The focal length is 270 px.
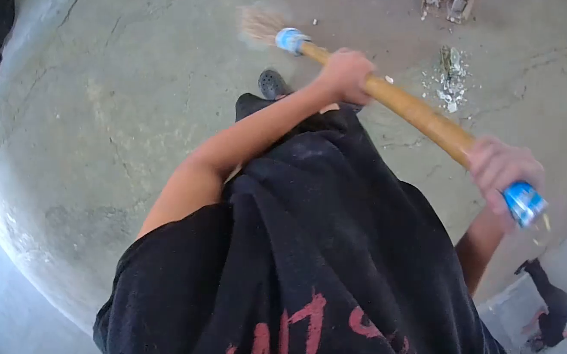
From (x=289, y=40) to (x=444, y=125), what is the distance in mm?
473

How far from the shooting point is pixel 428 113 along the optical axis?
26.5cm

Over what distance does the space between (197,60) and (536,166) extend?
4.061 ft

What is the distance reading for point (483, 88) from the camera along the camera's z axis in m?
1.144

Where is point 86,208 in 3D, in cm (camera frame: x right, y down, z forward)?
(-123.6, 21.3, 131.0)

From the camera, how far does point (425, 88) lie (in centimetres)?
116.8

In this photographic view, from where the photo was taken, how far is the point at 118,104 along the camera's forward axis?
44.31 inches

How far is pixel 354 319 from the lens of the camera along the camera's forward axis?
13.1 cm

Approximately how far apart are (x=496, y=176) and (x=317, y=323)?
193mm

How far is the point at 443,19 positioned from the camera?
3.217 ft

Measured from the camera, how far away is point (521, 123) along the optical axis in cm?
122.6

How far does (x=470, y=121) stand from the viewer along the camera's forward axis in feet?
4.080

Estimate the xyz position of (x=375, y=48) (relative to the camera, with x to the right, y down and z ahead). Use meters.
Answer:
(0.430, -0.604, 1.080)

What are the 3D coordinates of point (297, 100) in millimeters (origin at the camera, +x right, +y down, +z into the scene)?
(19, -103, 346)

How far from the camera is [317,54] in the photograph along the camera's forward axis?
0.510 meters
